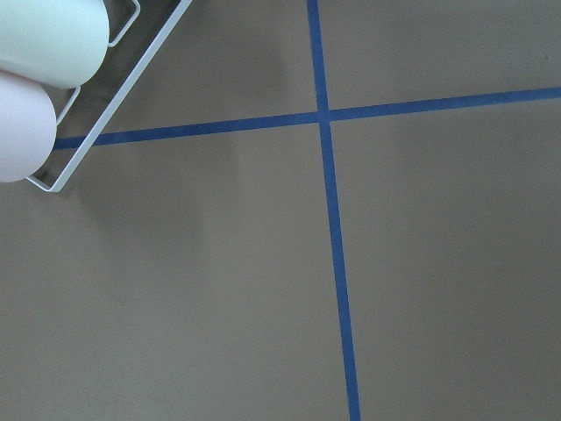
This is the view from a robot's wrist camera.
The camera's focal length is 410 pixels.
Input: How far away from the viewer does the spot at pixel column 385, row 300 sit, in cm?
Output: Approximately 36.8 centimetres.
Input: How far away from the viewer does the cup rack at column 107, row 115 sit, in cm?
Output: Approximately 36.5 centimetres.
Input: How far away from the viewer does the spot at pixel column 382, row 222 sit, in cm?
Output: Approximately 36.7 centimetres.
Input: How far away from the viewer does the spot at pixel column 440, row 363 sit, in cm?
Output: Approximately 36.8 centimetres.
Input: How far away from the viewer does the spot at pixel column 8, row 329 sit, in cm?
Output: Approximately 37.3 centimetres.
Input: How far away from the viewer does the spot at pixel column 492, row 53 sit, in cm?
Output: Approximately 36.5 centimetres.
